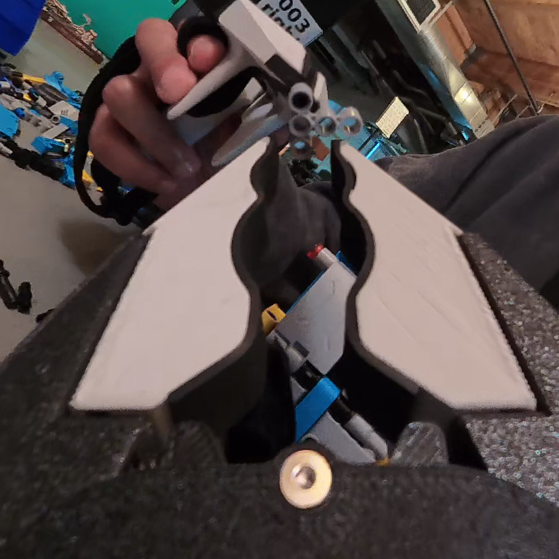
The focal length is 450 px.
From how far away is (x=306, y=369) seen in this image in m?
0.169

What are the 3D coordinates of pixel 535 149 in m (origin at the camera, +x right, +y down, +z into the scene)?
(0.230, -0.117, 0.372)

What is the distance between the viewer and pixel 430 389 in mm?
68

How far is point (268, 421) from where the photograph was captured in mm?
162

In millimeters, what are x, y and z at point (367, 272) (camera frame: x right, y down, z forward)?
(17, -2, 86)

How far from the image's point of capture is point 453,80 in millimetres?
4333

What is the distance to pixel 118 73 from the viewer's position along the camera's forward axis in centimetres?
23.2

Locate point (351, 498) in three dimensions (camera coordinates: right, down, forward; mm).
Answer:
(8, 23, 56)

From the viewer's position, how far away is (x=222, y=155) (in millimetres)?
196

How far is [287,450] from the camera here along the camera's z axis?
0.533 feet

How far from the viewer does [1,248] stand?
9.44 inches

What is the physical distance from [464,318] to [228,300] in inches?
1.60

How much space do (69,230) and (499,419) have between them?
298 mm

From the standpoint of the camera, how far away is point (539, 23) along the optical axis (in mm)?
3551
